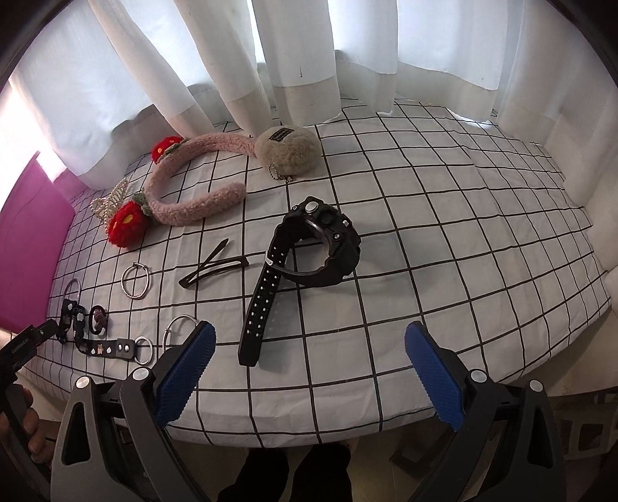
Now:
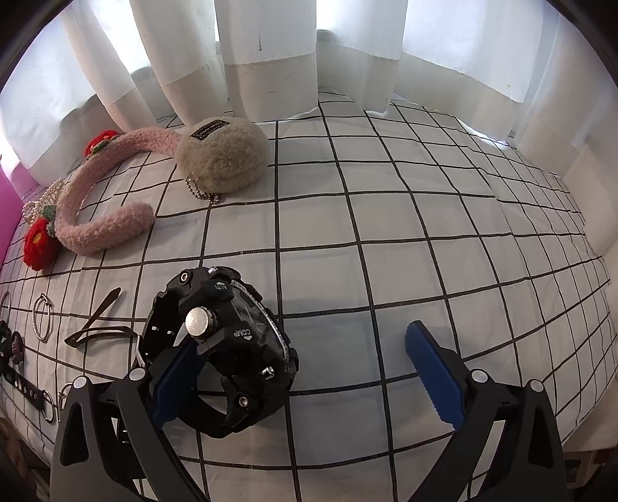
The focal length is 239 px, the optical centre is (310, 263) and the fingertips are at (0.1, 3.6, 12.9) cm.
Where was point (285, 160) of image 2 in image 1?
[329, 152]
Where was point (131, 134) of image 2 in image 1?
[200, 138]
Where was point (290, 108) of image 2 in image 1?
[324, 115]
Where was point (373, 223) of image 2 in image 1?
[391, 185]
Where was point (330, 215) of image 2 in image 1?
[365, 183]
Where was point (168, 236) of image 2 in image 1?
[259, 203]
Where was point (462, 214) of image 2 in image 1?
[448, 177]
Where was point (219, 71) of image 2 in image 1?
[262, 87]
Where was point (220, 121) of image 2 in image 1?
[286, 128]
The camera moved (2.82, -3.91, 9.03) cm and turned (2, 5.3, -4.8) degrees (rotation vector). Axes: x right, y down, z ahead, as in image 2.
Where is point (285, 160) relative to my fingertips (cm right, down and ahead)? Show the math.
Same point in image 1: (329, 152)
Lens distortion: too large to triangulate
Estimated depth ≈ 17.1 cm
Right of the camera ≈ -1.9 cm
Down from the camera ≈ -8.0 cm
Offset = (right, down, depth) - fingertips = (-1.9, -8.0, 17.1) - (0.1, 3.6, 12.9) = (-2.0, -11.6, 4.2) cm
Would closing now pinch that exact spot? no
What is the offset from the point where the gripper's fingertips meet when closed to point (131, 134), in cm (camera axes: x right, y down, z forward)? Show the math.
Same point in image 1: (200, 138)
Lens distortion: too large to triangulate
Estimated depth ≈ 17.0 cm
Right of the camera ≈ -19.0 cm
Down from the camera ≈ -13.7 cm
Offset = (right, down, depth) - fingertips = (-19.0, -13.7, 17.0) - (0.1, 3.6, 12.9) = (-19.1, -17.3, 4.1) cm
Would closing now pinch that exact spot? no
